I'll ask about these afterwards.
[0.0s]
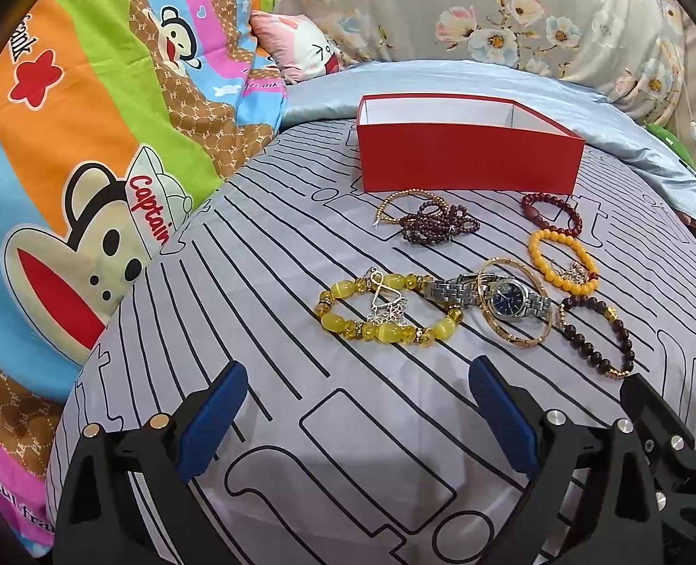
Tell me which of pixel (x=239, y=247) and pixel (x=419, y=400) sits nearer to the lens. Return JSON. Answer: {"estimate": "pixel (x=419, y=400)"}
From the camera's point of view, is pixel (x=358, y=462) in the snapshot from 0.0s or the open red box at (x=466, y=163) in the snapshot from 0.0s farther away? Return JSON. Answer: {"estimate": "open red box at (x=466, y=163) in the snapshot from 0.0s"}
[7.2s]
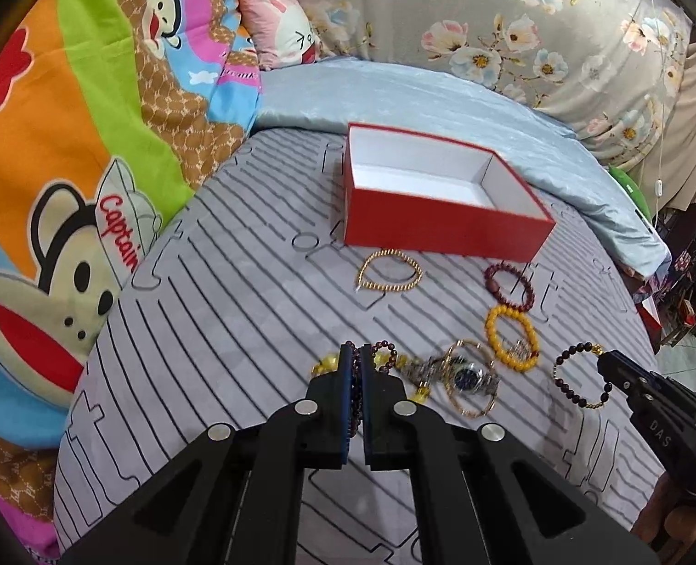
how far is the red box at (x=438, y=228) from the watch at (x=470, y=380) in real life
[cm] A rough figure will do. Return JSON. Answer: {"estimate_cm": 14}
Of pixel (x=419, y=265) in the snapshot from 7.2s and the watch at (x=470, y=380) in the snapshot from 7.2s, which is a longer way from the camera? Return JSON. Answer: {"estimate": "pixel (x=419, y=265) in the snapshot from 7.2s"}
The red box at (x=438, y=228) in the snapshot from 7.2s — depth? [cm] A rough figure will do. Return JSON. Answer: {"estimate_cm": 25}
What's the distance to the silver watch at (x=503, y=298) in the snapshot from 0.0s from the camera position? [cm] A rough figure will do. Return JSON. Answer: {"estimate_cm": 14}
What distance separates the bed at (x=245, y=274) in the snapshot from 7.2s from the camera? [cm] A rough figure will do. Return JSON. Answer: {"estimate_cm": 23}
